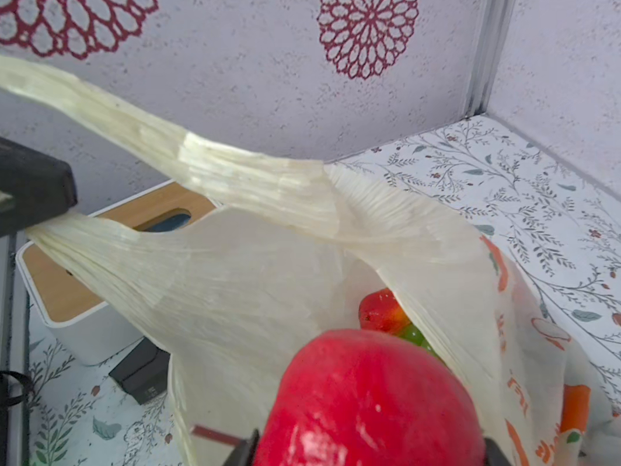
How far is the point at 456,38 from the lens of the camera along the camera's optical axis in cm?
62.7

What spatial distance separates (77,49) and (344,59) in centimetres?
32.3

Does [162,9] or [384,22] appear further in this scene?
[384,22]

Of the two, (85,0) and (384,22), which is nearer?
(85,0)

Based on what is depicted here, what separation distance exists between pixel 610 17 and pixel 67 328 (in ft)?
2.329

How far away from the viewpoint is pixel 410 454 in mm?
65

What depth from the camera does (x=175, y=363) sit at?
192mm

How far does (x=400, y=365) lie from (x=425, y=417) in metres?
0.010

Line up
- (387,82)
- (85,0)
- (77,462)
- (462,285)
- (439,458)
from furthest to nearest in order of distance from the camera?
(387,82), (85,0), (77,462), (462,285), (439,458)

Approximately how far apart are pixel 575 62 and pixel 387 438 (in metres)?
0.675

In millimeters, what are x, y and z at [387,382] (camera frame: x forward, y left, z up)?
(73, -15, -27)

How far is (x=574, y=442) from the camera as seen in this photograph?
23.1cm

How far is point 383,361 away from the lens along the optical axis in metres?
0.077

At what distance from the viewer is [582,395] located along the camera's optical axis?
261 mm

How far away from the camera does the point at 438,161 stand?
58.8 centimetres

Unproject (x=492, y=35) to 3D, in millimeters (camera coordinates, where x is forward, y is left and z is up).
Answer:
(638, -314, 314)

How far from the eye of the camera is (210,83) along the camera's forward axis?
1.733 ft

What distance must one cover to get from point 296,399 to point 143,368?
32.3 cm

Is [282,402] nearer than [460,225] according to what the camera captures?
Yes

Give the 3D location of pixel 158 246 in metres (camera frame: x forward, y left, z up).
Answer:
(0.179, 0.063, -0.005)

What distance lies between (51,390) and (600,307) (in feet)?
1.794

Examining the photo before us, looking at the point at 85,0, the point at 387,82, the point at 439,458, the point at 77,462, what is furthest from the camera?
the point at 387,82

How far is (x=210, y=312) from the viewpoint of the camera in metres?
0.203
